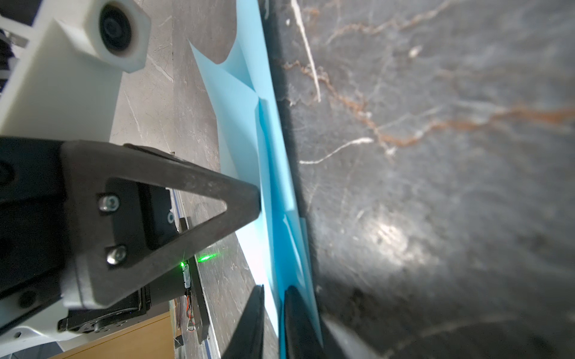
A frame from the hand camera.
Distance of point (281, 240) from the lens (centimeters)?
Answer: 9.2
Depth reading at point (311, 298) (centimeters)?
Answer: 8.2
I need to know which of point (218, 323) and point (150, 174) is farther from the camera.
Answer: point (218, 323)
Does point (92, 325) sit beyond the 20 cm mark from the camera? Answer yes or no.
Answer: yes
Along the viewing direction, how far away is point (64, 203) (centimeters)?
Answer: 8.0
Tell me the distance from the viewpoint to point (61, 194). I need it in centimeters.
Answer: 7.9
